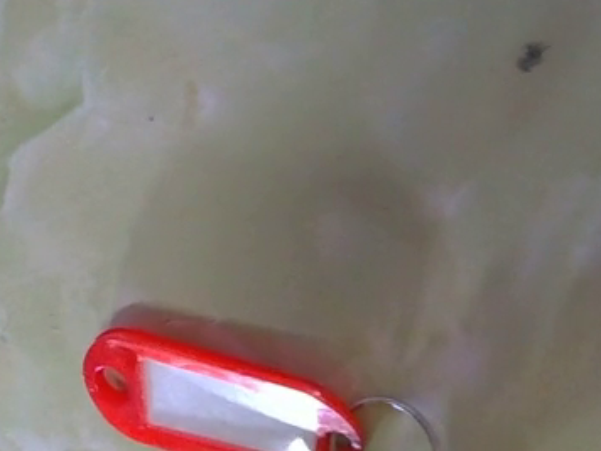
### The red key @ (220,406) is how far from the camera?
0.107 metres.

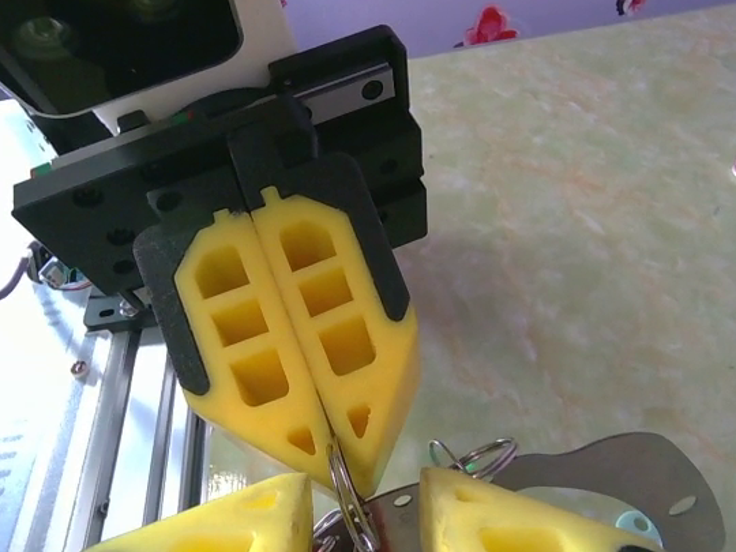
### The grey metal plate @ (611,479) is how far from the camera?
0.252 metres.

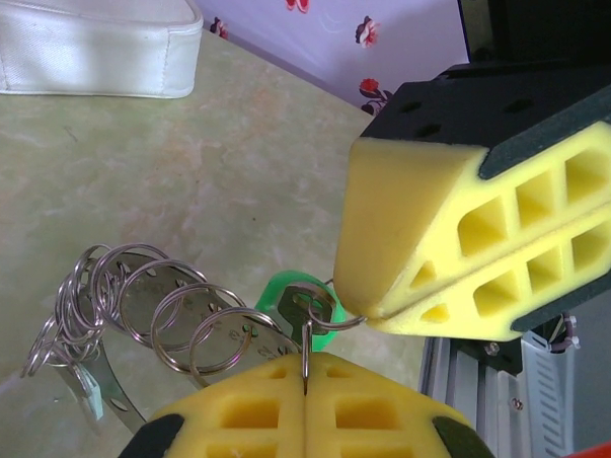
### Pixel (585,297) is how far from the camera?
0.094 metres.

